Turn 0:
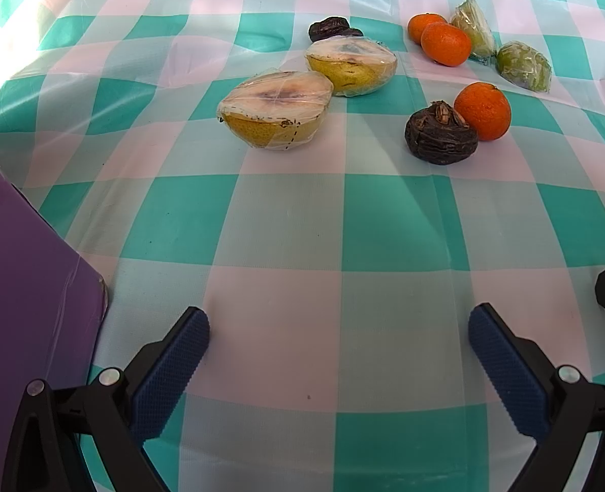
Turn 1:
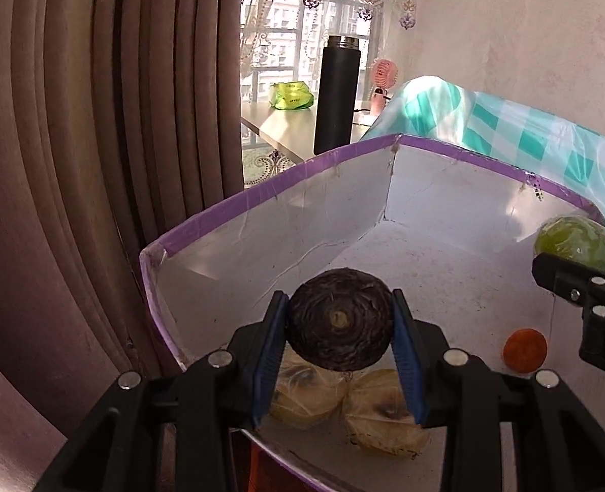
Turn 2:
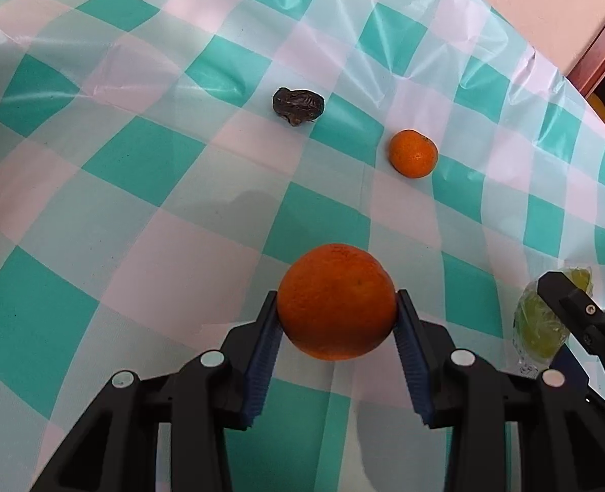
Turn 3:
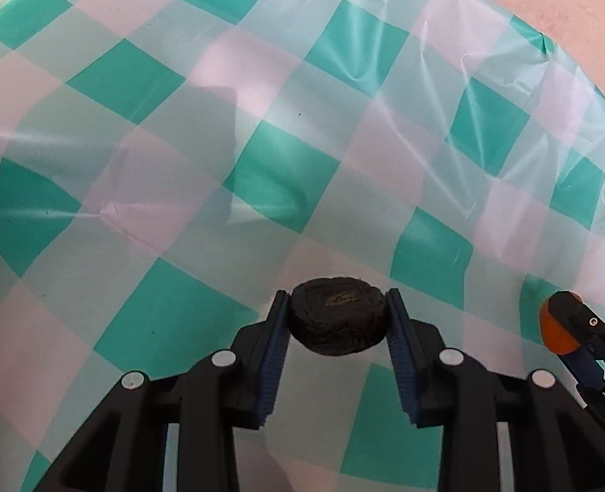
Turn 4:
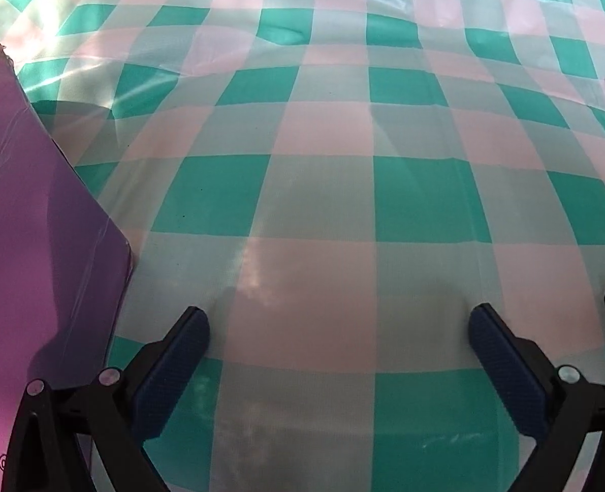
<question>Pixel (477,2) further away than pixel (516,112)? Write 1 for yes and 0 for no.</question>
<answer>1</answer>
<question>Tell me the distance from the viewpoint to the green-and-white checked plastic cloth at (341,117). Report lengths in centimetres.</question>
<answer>18.6 cm</answer>
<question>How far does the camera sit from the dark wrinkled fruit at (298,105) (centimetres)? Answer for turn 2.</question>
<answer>20.5 cm</answer>
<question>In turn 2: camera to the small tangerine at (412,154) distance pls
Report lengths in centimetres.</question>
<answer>22.6 cm</answer>
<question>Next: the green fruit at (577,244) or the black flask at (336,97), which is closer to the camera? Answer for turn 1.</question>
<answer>the green fruit</answer>
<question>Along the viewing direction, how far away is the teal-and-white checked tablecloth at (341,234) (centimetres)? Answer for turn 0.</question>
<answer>13.9 cm</answer>
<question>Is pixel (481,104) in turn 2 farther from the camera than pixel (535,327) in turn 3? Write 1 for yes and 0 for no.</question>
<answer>1</answer>
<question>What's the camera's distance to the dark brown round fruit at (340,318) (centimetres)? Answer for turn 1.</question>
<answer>10.9 cm</answer>
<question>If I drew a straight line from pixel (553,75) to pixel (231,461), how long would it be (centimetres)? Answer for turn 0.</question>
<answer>40.5 cm</answer>
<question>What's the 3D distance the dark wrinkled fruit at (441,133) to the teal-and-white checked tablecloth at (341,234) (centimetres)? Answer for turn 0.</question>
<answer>7.4 cm</answer>
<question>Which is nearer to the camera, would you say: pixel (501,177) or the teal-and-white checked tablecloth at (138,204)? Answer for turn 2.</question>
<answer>the teal-and-white checked tablecloth at (138,204)</answer>
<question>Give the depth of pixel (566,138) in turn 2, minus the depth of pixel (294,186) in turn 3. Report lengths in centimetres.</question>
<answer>5.5 cm</answer>
